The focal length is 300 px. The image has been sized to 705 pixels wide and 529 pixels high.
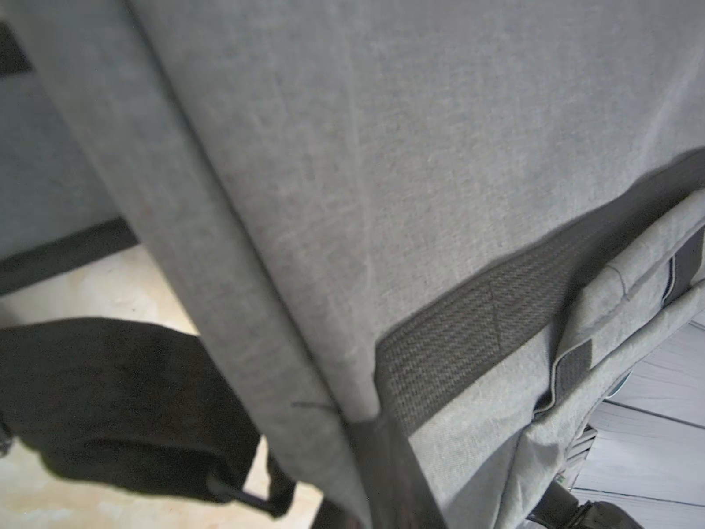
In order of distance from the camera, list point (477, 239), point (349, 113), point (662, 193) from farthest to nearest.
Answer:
point (662, 193)
point (477, 239)
point (349, 113)

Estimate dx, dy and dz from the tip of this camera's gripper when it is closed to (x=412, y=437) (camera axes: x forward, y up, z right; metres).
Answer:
(0.021, -0.012, 0.020)

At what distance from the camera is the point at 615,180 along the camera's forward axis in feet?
0.444

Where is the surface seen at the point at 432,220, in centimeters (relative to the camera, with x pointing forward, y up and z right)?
(8.8, 1.2, 2.4)

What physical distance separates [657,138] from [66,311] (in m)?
0.272

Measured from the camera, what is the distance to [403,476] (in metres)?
0.071

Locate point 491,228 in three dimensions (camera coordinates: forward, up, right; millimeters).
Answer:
(101, 12, 48)

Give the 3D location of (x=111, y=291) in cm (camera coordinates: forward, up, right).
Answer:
(12.0, -1.0, -9.5)

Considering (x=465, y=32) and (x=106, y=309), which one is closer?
(x=465, y=32)

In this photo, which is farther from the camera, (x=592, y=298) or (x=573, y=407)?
(x=573, y=407)

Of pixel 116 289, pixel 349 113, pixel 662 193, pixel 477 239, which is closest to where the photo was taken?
pixel 349 113

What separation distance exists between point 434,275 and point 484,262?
23 mm

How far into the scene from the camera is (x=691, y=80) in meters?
0.143

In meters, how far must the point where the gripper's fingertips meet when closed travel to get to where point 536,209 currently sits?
0.100

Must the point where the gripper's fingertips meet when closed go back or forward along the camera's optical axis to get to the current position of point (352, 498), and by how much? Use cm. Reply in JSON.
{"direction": "back", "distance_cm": 2.7}

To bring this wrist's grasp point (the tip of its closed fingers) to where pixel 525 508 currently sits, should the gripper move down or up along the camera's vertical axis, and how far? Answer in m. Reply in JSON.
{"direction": "down", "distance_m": 0.093}

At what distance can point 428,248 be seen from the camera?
0.091 metres

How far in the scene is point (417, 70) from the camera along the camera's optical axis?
0.075 m

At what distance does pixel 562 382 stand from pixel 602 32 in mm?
152

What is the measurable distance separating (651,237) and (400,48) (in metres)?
0.172

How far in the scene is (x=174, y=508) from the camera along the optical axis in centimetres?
16.5

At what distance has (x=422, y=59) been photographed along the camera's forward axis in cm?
7.5

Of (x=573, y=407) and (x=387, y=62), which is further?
(x=573, y=407)

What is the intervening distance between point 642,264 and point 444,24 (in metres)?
0.160

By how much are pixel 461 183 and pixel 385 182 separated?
0.089 ft

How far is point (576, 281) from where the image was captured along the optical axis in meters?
0.134

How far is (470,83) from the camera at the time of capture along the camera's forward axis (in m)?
0.083
